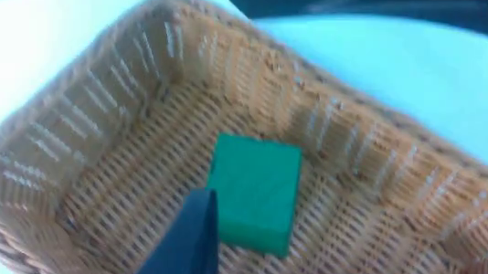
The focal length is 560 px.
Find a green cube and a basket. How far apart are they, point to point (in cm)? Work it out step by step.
Green cube: pixel (254, 173), depth ≈ 31.0 cm
Basket: pixel (74, 190), depth ≈ 36.7 cm
Difference across the image ≈ 11.6 cm
Depth difference = 36.7 − 31.0 = 5.7 cm
Distance = √(difference across the image² + depth difference²) = √(11.6² + 5.7²) = 12.9 cm
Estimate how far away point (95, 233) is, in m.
0.35
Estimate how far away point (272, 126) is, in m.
0.38
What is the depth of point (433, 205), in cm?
32.4
